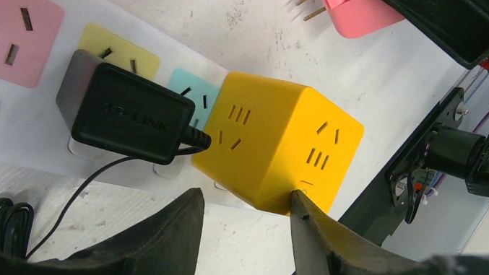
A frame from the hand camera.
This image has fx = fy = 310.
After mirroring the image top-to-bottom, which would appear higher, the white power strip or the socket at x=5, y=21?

the white power strip

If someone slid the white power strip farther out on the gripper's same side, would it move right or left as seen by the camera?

left

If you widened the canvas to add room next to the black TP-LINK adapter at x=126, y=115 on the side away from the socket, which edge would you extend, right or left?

right

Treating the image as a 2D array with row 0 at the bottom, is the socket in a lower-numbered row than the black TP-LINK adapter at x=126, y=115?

no

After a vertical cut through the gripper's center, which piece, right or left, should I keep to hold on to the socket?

left

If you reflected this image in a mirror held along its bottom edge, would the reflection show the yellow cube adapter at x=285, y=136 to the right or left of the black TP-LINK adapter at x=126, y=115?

right

